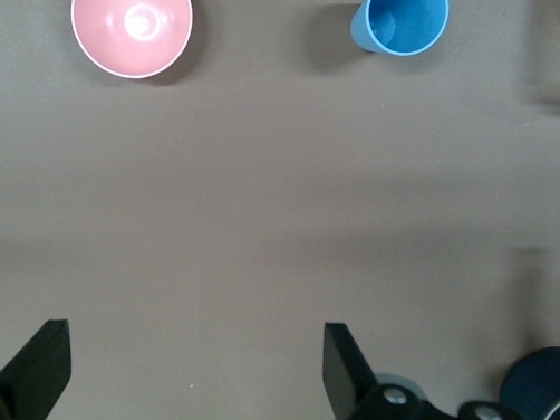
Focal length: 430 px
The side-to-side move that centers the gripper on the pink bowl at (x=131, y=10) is 10.3 centimetres to the left.
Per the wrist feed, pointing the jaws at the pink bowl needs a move up.
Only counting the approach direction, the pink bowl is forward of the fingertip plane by 38.0 centimetres.
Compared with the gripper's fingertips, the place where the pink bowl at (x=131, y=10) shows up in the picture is higher.
